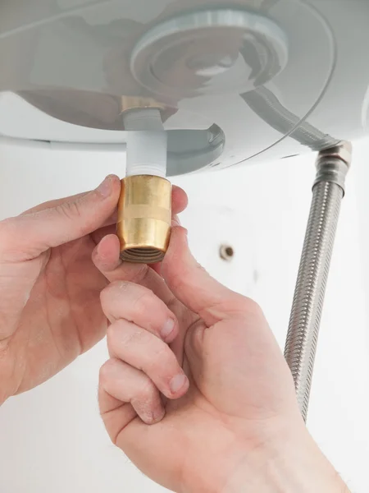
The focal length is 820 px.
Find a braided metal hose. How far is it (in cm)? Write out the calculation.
Location: (316, 268)
Edge pixels: (304, 418), (339, 145)
Size in the image = √((339 - 304)² + (418 - 145)²) = 275 px
True size ≈ 19.1 cm
Distance from the camera = focal length · true size / size in the image = 820 · 19.1 / 275 = 57.0 cm
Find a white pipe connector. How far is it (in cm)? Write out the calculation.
Location: (146, 143)
Edge pixels: (142, 108), (149, 174)
Size in the image = √((149 - 142)² + (174 - 108)²) = 66 px
True size ≈ 3.7 cm
Distance from the camera = focal length · true size / size in the image = 820 · 3.7 / 66 = 46.0 cm
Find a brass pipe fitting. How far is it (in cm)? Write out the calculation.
Location: (144, 218)
Edge pixels: (142, 263), (147, 175)
Size in the image = √((147 - 142)² + (263 - 175)²) = 88 px
True size ≈ 4.9 cm
Distance from the camera = focal length · true size / size in the image = 820 · 4.9 / 88 = 45.7 cm
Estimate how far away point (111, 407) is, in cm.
52.9
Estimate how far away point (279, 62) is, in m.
0.38
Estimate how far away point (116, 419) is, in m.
0.53
